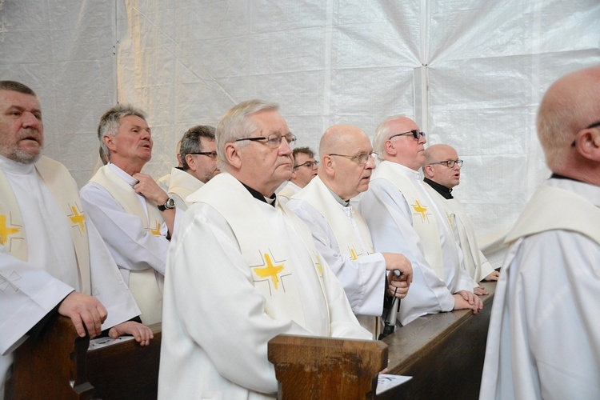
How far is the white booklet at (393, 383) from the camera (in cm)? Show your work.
Opposite edges: (375, 393), (412, 377)
Real span ≈ 15.1 cm
Span in the image = √((412 − 375)² + (393 − 377)²) = 40 px
Focal length ≈ 620 px
Depth = focal length × real span ÷ span in the image = 620 × 15.1 ÷ 40 = 234.1 cm
